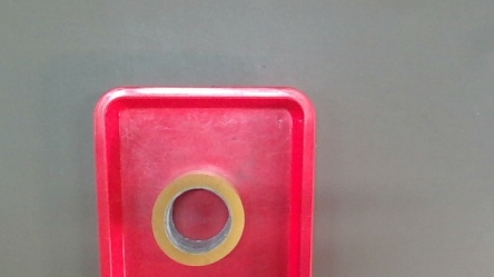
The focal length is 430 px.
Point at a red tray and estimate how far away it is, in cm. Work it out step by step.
Location: (206, 167)
Edge pixels: (99, 218), (312, 218)
Size in pixels = 312 - 99 = 213 px
True size ~ 26.4 cm
Depth = focal length * true size / size in pixels = 430 * 26.4 / 213 = 53.3 cm
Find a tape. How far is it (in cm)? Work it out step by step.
Location: (196, 253)
Edge pixels: (198, 171), (198, 265)
Size in pixels = 265 - 171 = 94 px
True size ~ 11.3 cm
Depth = focal length * true size / size in pixels = 430 * 11.3 / 94 = 51.7 cm
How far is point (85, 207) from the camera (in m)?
0.558
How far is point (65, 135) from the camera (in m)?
0.544
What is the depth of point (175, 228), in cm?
55.6
